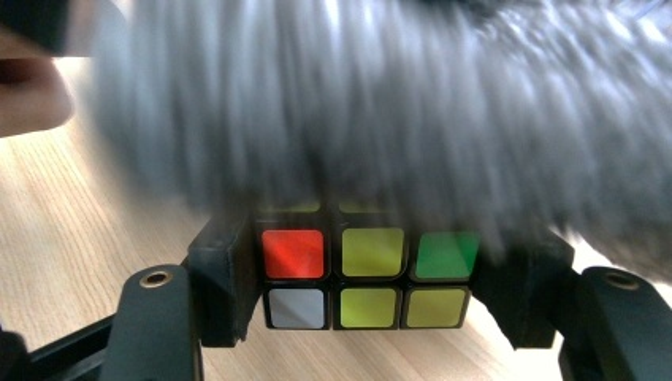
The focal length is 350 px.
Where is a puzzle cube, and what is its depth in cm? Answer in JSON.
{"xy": [368, 275], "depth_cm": 8.8}
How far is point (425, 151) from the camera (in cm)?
6.1
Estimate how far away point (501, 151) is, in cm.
6.0
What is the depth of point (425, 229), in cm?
8.1
